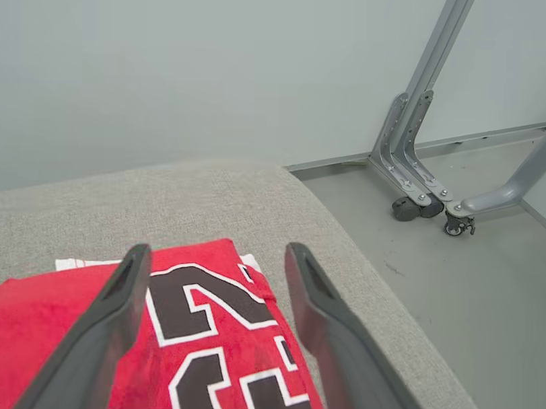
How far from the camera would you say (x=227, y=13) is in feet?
1.79

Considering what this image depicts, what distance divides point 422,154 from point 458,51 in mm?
279

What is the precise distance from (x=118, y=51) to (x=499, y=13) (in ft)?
2.62

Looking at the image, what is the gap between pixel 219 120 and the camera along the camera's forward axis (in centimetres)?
67.1

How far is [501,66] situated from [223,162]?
87.7 cm

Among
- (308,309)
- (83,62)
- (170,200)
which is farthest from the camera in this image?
(83,62)

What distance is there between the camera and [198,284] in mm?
160

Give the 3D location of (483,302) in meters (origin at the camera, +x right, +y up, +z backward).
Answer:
(0.388, -0.184, -0.684)

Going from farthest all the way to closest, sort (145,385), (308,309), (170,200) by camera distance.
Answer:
1. (170,200)
2. (145,385)
3. (308,309)

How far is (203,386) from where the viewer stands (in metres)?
0.13

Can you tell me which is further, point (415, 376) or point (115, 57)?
point (115, 57)

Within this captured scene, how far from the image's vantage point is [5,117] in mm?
477

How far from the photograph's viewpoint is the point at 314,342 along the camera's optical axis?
0.276 feet

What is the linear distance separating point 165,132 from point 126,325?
1.983 ft

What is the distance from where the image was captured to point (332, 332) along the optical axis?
0.253 feet

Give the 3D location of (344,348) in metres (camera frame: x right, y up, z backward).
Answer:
(0.015, -0.031, -0.073)

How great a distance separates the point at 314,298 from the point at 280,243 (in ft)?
0.63

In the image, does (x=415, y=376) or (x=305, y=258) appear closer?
(x=305, y=258)

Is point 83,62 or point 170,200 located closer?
point 170,200

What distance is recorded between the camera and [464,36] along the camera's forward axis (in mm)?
813

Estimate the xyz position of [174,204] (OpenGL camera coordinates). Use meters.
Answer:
(-0.089, 0.001, -0.290)

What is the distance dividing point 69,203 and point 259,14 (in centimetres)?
46.5

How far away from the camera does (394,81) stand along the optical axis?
81.6cm
